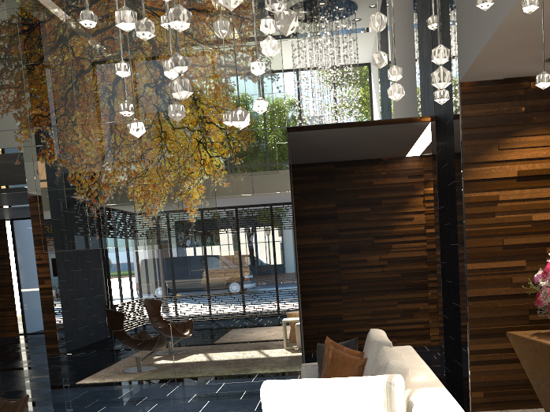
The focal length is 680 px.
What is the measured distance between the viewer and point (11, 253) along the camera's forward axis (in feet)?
55.0

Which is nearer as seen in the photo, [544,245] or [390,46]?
[544,245]

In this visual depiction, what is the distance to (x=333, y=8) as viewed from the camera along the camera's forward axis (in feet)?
24.3

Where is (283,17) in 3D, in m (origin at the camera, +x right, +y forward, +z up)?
(0.02, 1.20, 0.30)

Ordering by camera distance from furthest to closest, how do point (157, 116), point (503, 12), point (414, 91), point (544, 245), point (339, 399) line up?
point (414, 91)
point (157, 116)
point (544, 245)
point (503, 12)
point (339, 399)

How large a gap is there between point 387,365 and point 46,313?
4.93 meters

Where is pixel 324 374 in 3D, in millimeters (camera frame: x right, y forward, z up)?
(354, 4790, -1208)

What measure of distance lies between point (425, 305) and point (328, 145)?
2.97 meters

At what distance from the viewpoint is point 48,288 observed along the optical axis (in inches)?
294

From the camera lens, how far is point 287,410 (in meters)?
3.13

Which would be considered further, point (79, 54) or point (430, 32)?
point (430, 32)

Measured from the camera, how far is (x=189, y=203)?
24.3 ft

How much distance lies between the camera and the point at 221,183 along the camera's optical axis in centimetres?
739

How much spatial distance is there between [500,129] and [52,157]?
4.01m

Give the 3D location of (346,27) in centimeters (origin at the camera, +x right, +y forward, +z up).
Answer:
(73, 737, 176)

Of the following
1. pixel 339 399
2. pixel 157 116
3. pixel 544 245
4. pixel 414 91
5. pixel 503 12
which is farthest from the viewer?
pixel 414 91

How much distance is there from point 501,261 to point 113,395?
4362 millimetres

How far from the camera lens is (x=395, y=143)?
29.2 feet

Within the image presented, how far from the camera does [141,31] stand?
1.44 meters

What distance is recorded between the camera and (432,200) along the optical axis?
33.0 feet

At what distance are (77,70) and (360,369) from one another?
12.8 feet

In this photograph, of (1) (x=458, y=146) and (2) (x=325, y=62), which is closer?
(1) (x=458, y=146)

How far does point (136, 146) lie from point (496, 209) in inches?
129
